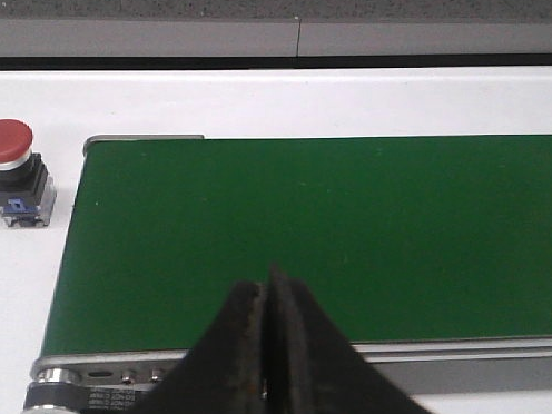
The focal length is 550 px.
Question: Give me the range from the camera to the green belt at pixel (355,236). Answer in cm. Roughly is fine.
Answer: 32

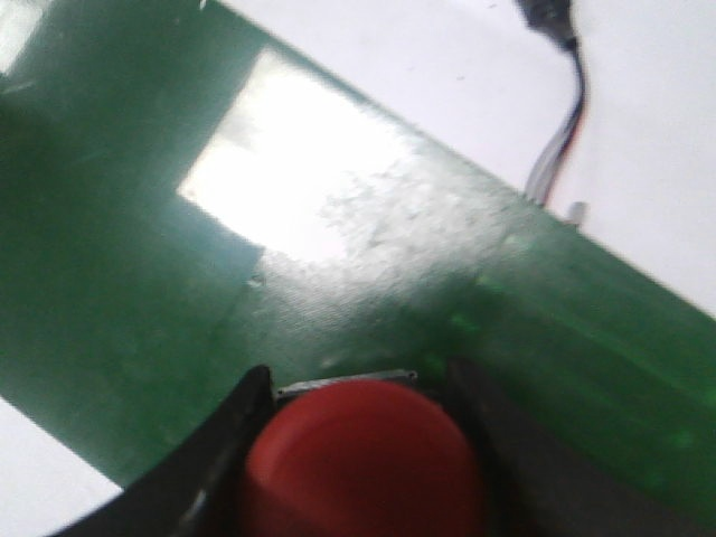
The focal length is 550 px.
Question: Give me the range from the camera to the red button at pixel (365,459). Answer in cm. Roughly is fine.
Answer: 8

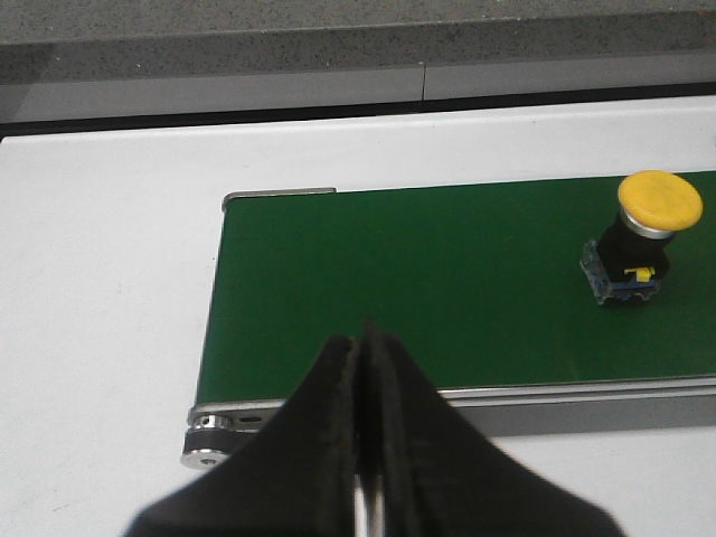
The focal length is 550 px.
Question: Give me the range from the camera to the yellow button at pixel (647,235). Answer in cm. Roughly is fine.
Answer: 28

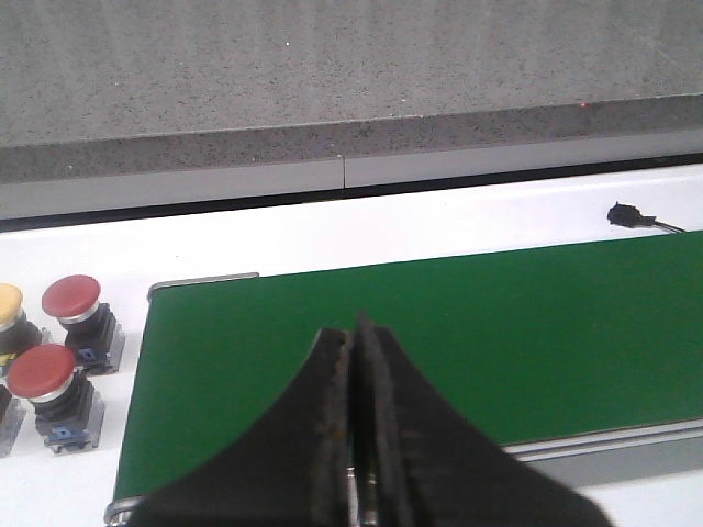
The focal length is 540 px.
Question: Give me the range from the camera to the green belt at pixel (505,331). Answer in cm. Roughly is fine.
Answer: 36

